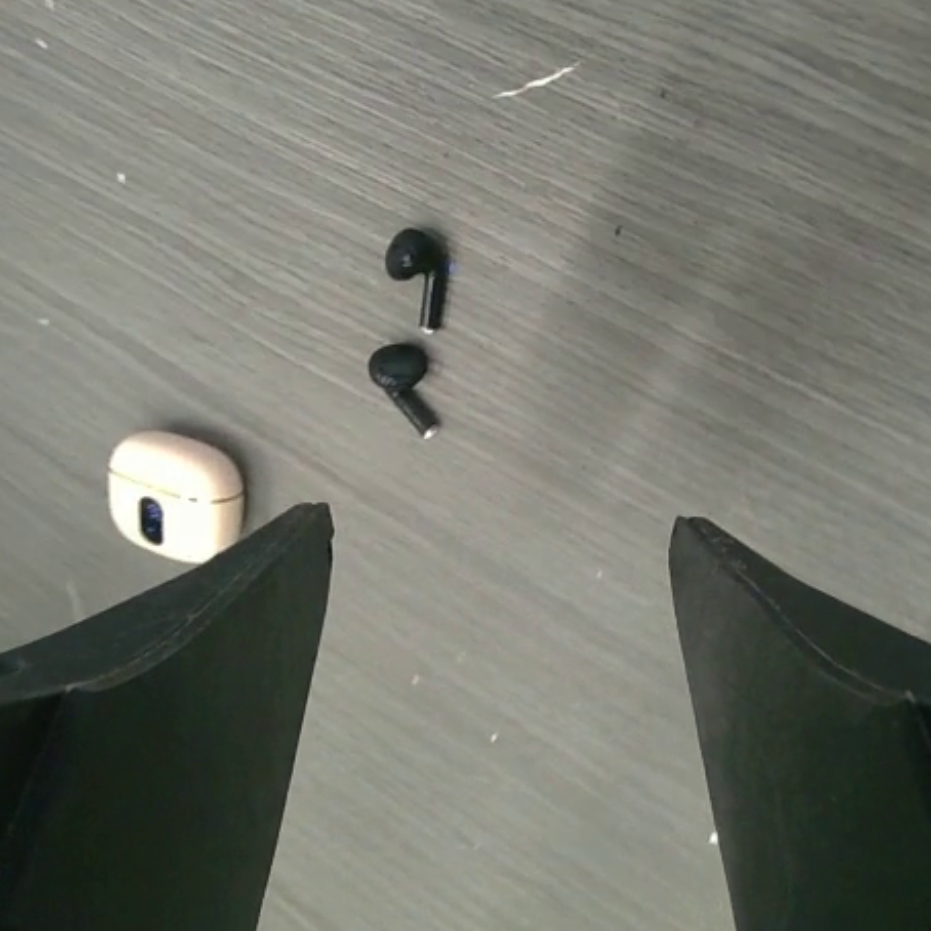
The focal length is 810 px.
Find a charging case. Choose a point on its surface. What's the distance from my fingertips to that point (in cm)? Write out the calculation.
Where the fingertips would meet: at (496, 535), depth ≈ 14.9 cm
Charging case: at (173, 489), depth ≈ 28.0 cm
Ahead = object depth - fingertip depth = 28.0 - 14.9 = 13.1 cm
Right of the fingertips ≈ -11.5 cm
Down from the fingertips ≈ 0.0 cm
Straight-line distance = √(ahead² + right² + down²) = √(13.1² + (-11.5)² + 0.0²) = 17.4 cm
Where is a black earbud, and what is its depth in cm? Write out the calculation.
Location: (415, 253)
Edge pixels: (399, 232), (444, 306)
Apparent span = √((444 - 399)² + (306 - 232)²) = 87 px
Actual span ≈ 2.5 cm
Distance from the camera = focal length · actual span / apparent span = 810 · 2.5 / 87 = 23.3 cm
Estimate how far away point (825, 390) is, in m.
0.215
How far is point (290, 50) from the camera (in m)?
0.248
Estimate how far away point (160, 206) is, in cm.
28.1
